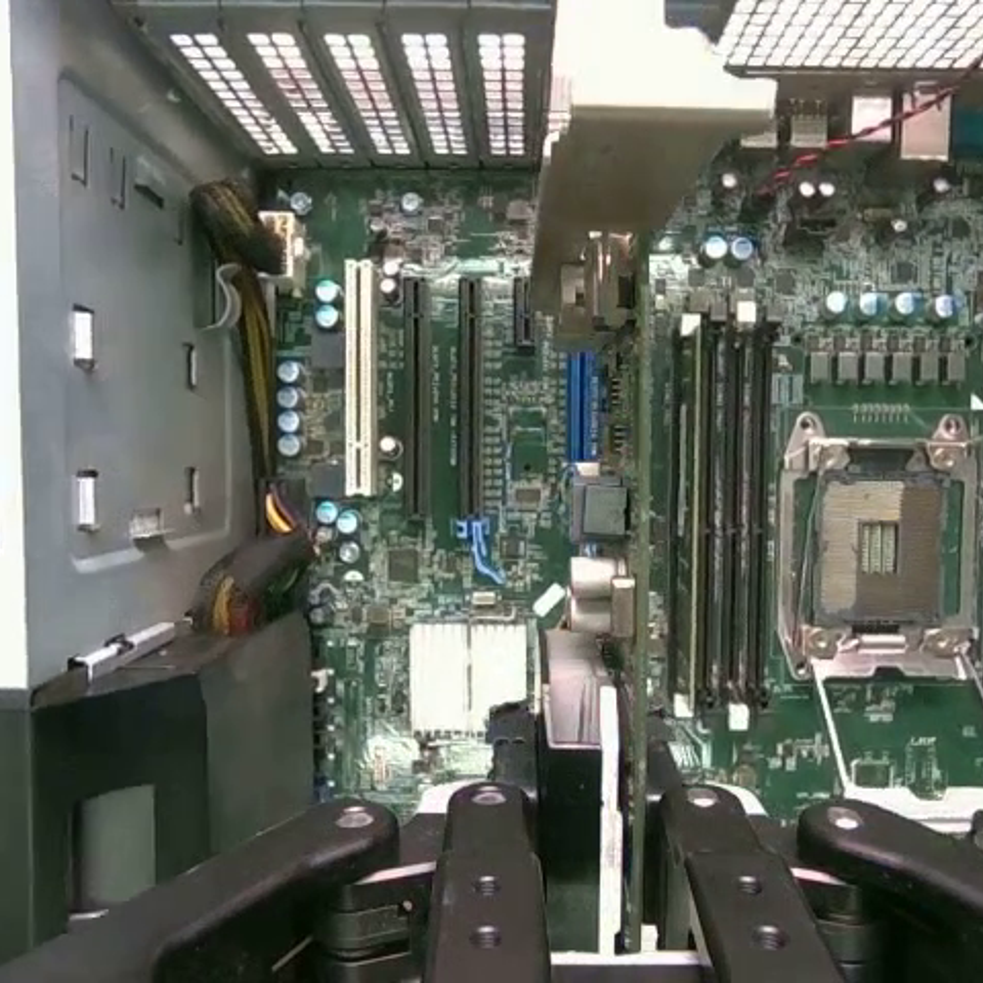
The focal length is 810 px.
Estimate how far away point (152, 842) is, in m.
0.19
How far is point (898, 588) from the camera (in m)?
0.31
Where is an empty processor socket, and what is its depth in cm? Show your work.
Position in the image: (879, 545)
Edges: (874, 669), (879, 436)
Apparent span = √((879 - 874)² + (669 - 436)²) = 233 px
Physical span ≈ 8.8 cm
Distance = focal length × physical span / apparent span = 810 × 8.8 / 233 = 30.6 cm
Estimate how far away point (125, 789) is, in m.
0.18
